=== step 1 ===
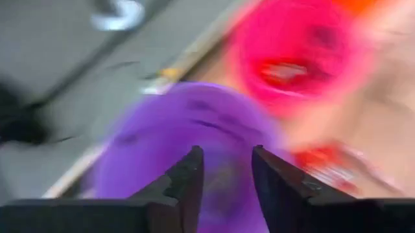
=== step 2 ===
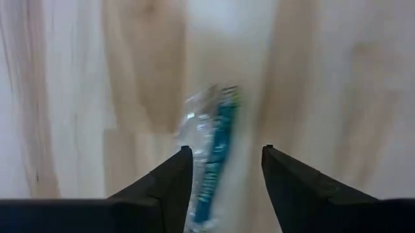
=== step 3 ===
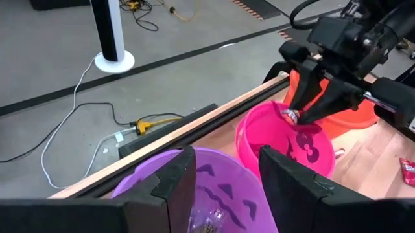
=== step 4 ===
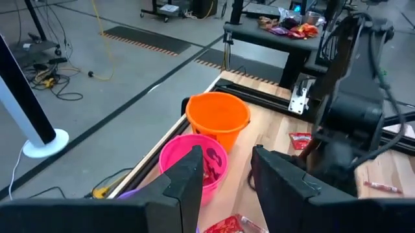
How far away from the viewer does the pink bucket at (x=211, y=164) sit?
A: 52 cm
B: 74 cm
A
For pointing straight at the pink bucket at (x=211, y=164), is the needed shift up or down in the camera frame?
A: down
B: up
A
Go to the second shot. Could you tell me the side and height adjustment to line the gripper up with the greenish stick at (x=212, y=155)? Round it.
Left by 1 cm, down by 1 cm
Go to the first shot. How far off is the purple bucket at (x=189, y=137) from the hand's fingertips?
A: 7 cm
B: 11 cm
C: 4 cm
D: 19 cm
D
